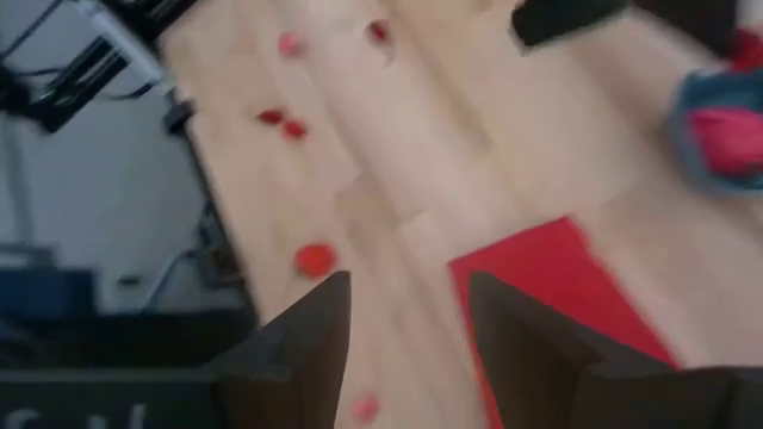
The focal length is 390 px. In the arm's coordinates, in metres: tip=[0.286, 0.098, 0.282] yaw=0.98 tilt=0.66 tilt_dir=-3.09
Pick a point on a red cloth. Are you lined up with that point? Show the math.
Red cloth: pixel (560, 286)
Where the gripper would land, going straight down: (517, 280)
Gap right in the picture ~ 0.038 m
Gap up in the picture ~ -0.005 m
Picture right, in the arm's axes = (cos(yaw), sin(yaw)) = (cos(0.98), sin(0.98)) = (0.557, 0.830)
Picture up, in the arm's axes = (-sin(yaw), cos(yaw)) = (-0.830, 0.557)
Move = gap right * picture right + gap up * picture up = 0.038 * (0.557, 0.830) + (-0.005) * (-0.830, 0.557) = (0.025, 0.029) m
Goal = tip + move = (0.286, 0.098) + (0.025, 0.029) = (0.311, 0.127) m
Distance to move = sqrt(0.025**2 + 0.029**2) = 0.038 m
Lined up (within 0.02 m)? 0.038 >= 0.02, so no
